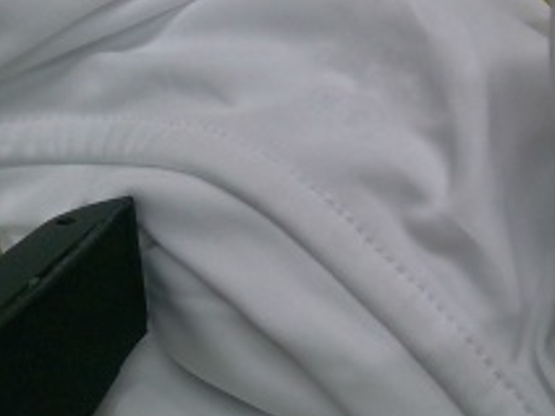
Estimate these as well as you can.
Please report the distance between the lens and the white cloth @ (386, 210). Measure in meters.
0.083 meters

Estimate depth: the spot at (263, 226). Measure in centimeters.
8.5 centimeters

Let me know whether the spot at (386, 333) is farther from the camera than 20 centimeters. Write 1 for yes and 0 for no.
0

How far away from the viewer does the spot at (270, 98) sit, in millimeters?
92 millimeters

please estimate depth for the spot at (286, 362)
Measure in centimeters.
8.3 centimeters

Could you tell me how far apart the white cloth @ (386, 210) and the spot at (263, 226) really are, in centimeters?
1.8 centimeters

